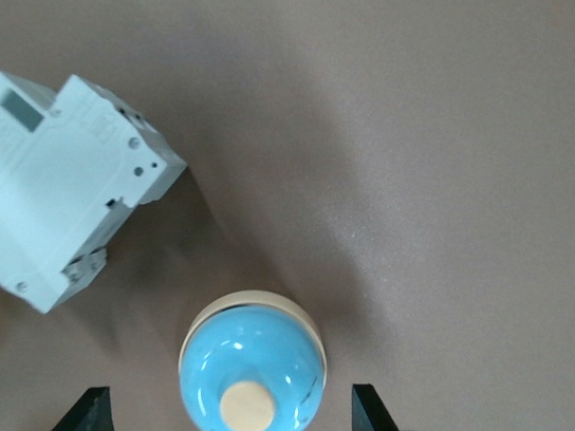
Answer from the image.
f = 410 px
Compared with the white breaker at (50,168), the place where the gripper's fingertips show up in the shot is lower.
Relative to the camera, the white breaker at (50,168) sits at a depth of 13.9 cm.
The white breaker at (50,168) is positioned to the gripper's left.
